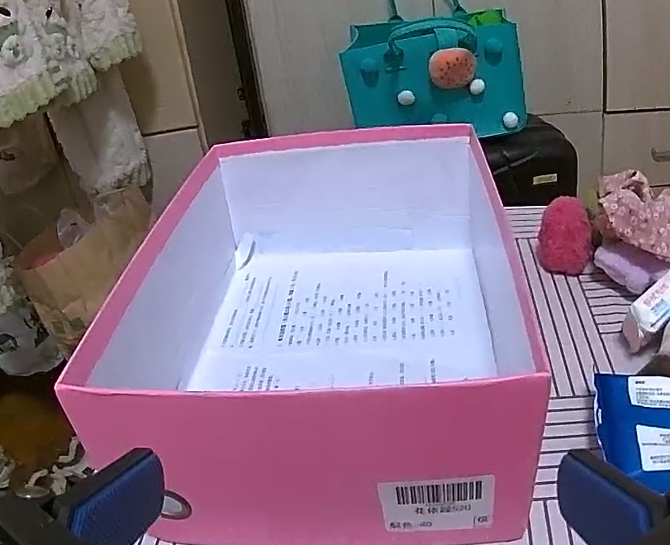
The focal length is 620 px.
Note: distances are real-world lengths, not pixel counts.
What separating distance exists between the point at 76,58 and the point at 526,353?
1071mm

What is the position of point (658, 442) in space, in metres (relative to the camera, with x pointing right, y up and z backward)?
(0.167, -0.086, -0.278)

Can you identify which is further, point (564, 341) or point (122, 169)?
point (122, 169)

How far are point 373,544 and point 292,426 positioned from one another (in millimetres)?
89

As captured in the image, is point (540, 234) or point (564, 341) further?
point (540, 234)

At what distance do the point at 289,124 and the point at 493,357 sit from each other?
2.995 ft

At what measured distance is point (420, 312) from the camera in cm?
43.6

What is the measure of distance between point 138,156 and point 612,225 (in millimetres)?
1117

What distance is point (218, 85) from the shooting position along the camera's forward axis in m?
1.367

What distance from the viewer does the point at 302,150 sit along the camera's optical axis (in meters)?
0.469

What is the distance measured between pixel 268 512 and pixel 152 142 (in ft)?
3.977

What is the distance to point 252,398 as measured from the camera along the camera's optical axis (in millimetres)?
224

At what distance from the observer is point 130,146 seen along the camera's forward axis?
127.9 centimetres

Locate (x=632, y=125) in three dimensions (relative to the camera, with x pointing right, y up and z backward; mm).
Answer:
(640, 328, -1203)

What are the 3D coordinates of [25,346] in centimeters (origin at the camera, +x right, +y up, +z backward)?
(-67.3, -15.2, -121.1)

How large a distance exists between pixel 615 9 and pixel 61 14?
42.16 inches

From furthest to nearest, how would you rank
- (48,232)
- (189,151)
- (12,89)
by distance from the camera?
(189,151), (48,232), (12,89)

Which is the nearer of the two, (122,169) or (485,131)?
(485,131)

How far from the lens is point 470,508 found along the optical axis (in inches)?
9.94

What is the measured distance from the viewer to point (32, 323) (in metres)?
1.200

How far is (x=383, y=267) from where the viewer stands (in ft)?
1.613

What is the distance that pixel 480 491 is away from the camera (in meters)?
0.246

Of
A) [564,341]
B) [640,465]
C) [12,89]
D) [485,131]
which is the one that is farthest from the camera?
[485,131]
